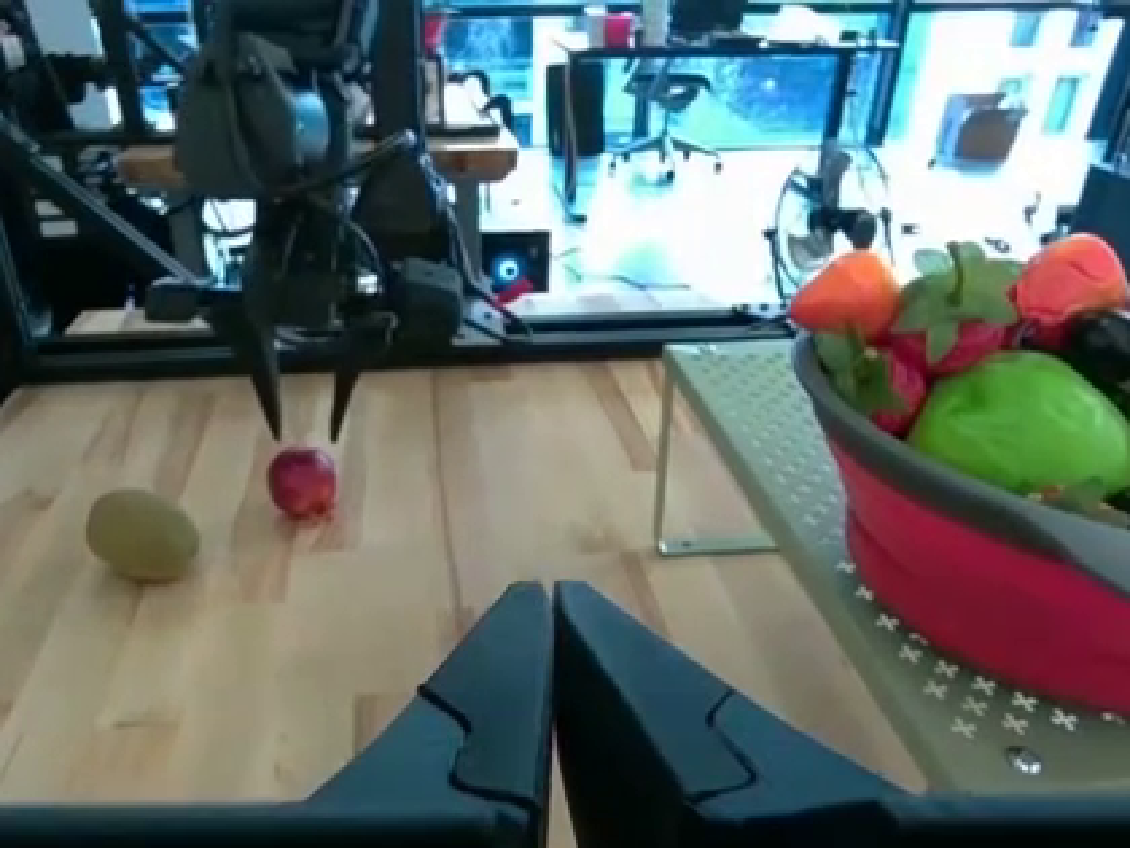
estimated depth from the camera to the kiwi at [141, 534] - 51.4 centimeters.
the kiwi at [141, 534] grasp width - 6.8 centimeters.
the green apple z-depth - 26.1 centimeters.
